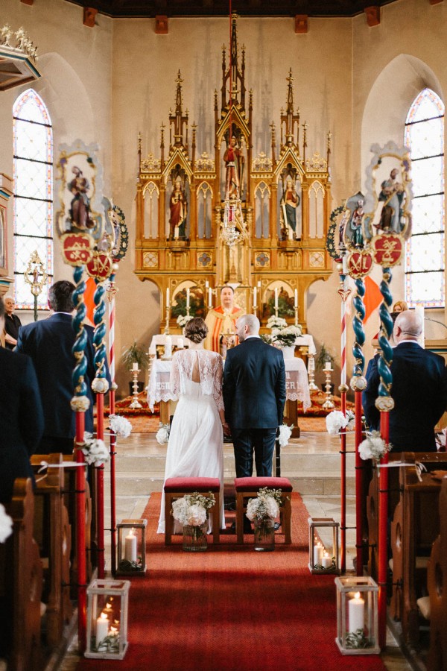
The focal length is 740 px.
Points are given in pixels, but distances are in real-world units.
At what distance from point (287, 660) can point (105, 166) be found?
11.8 m

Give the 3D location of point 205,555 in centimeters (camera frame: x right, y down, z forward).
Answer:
(-14, 168, 562)

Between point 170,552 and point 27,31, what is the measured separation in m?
10.6

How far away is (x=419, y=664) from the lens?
3.61 m

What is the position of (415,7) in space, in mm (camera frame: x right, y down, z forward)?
(3448, -5899, 13266)

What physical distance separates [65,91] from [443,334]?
328 inches

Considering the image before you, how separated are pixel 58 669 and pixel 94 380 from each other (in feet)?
6.10

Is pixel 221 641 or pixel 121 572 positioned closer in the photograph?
pixel 221 641

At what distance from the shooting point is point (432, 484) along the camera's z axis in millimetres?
3949

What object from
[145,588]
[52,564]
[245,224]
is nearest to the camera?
[52,564]

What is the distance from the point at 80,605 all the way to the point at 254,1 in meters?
13.0

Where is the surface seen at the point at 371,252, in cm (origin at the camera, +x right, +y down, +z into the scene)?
(84, -47, 418)

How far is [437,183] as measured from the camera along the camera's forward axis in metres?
13.4

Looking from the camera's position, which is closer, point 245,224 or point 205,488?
point 205,488

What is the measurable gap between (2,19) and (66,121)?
2.16m

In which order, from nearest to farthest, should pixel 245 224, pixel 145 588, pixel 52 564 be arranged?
pixel 52 564
pixel 145 588
pixel 245 224

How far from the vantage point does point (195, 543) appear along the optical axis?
5.71 metres

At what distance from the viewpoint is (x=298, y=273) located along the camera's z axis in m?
12.9

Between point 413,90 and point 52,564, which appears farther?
point 413,90

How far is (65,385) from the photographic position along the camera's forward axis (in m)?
4.77

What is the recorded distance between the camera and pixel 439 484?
3.95 m

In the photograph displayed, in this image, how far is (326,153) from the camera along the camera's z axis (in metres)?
13.9

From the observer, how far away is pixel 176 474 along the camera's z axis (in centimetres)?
608
